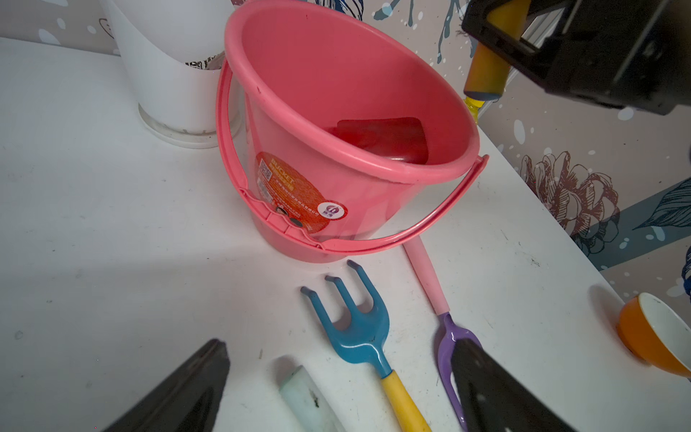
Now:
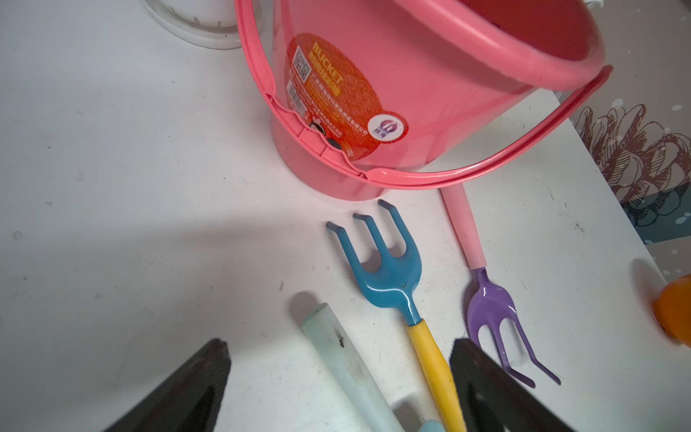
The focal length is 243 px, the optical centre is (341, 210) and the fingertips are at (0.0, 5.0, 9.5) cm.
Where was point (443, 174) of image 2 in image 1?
[383, 239]
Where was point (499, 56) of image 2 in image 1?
[384, 172]
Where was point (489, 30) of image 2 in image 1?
[372, 159]
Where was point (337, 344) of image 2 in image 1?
[313, 405]
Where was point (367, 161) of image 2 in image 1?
[326, 232]
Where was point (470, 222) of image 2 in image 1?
[430, 271]
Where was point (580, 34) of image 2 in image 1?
[463, 132]
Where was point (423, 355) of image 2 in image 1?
[397, 406]
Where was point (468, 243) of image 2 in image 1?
[431, 291]
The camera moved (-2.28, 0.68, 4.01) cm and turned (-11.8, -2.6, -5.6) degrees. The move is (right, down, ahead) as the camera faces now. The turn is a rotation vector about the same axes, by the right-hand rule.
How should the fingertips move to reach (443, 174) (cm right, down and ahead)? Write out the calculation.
Match in image 1: (383, 239)
Lens distortion: small
Corrected for the turn = (383, 239) rotated by (11.8, 2.6, 5.6) degrees = (394, 193)
Parallax in x = 394 − 443 = -49 px
Pixels from centre = 394 − 341 = 53 px
Depth = (focal length × move right − pixels from centre × move ahead) ÷ parallax = (243 × (-2.28) − 53 × 4.01) ÷ (-49) = (-554.04 − 212.53) ÷ (-49) = -766.57 ÷ (-49) = 15.6 cm
Right of the camera = (x − centre x) × depth ÷ focal length = (443 − 341) × 15.6 ÷ 243 = 6.5 cm
Down from the camera = (y − centre y) × depth ÷ focal length = (174 − 210) × 15.6 ÷ 243 = -2.3 cm
From the fingertips = (right, down, depth) − fingertips = (6.5, -2.3, 15.6) − (0.0, 5.0, 9.5) = (6.5, -7.3, 6.1) cm
Between the fingers? no
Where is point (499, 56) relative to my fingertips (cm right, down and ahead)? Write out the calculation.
Match in image 1: (384, 172)
Lens distortion: small
Corrected for the turn = (384, 172) rotated by (11.8, 2.6, 5.6) degrees = (404, 123)
Parallax in x = 404 − 499 = -95 px
Pixels from centre = 404 − 341 = 63 px
Depth = (focal length × move right − pixels from centre × move ahead) ÷ parallax = (243 × (-2.28) − 63 × 4.01) ÷ (-95) = (-554.04 − 252.63) ÷ (-95) = -806.67 ÷ (-95) = 8.5 cm
Right of the camera ≈ 5.5 cm
Down from the camera ≈ -5.0 cm
From the fingertips = (right, down, depth) − fingertips = (5.5, -5.0, 8.5) − (0.0, 5.0, 9.5) = (5.5, -10.0, -1.0) cm
Between the fingers? no
